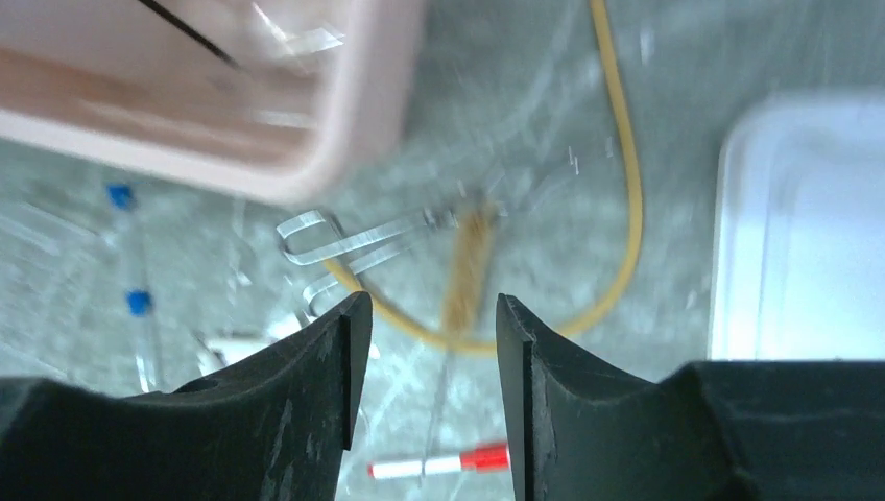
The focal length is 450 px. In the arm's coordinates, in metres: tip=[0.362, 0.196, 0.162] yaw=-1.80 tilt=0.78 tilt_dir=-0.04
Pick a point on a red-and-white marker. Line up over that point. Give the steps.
Red-and-white marker: at (486, 459)
Where the gripper would land: (487, 252)
Error right in the image ≈ 0.001 m
Error up in the image ≈ -0.145 m
Image right, in the arm's axes = (cos(yaw), sin(yaw)) = (cos(-1.80), sin(-1.80)) = (-0.227, -0.974)
Image up, in the arm's axes = (-sin(yaw), cos(yaw)) = (0.974, -0.227)
Move = error right · image right + error up · image up = 0.001 · (-0.227, -0.974) + (-0.145) · (0.974, -0.227) = (-0.141, 0.032) m
Goal = tip + move = (0.362, 0.196) + (-0.141, 0.032) = (0.221, 0.228) m
Distance to move = √((-0.141)² + 0.032²) = 0.145 m
Lined up to begin with (within 0.02 m)? 0.145 ≥ 0.02, so no
